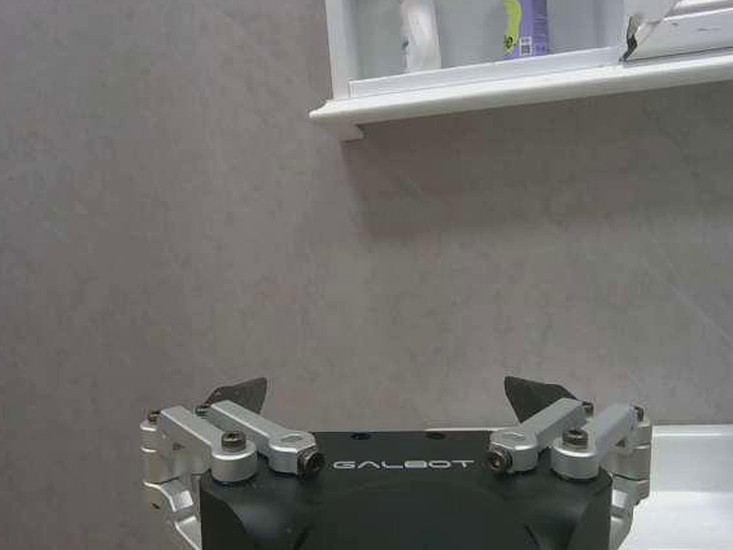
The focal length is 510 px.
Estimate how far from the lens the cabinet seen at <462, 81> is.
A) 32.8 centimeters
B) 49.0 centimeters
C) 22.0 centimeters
B) 49.0 centimeters

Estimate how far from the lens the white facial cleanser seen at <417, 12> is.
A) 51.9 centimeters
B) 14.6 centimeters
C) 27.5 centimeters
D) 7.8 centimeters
A) 51.9 centimeters

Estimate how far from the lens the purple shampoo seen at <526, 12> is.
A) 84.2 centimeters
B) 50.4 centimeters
B) 50.4 centimeters

